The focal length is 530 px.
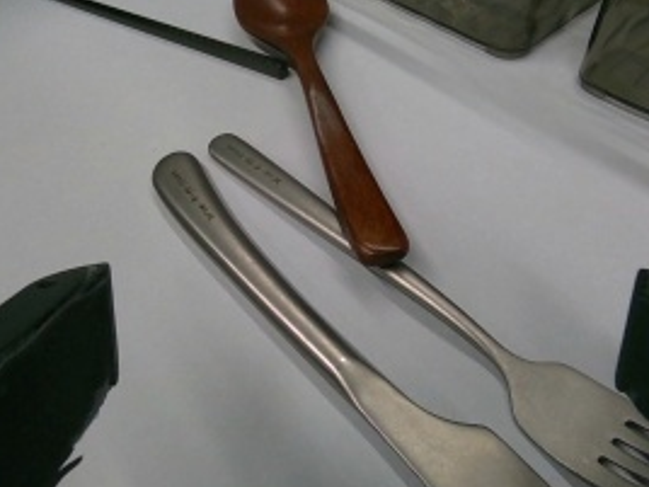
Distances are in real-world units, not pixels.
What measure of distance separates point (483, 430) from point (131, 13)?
0.803 ft

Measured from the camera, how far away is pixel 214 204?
0.175 m

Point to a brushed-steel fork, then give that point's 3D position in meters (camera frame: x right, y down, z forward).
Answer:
(558, 403), at (0.057, 0.039, 0.129)

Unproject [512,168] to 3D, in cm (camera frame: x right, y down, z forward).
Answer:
(6.2, -2.5, 17.6)

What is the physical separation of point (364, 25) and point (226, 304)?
14.6 cm

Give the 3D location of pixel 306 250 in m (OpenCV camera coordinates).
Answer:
(-0.006, 0.002, 0.164)

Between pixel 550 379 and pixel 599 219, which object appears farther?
pixel 599 219

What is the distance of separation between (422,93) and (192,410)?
0.140m

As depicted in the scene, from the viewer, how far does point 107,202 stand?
0.609 ft

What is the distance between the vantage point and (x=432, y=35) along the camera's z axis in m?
0.224

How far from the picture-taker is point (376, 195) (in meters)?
0.158

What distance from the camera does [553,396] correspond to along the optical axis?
5.10 inches

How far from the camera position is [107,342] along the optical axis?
7.8 centimetres

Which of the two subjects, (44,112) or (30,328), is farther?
(44,112)

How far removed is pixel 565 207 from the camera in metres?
0.164

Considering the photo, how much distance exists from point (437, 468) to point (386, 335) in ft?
0.119

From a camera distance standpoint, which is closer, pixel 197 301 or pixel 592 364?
pixel 592 364

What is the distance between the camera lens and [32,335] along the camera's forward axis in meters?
0.061
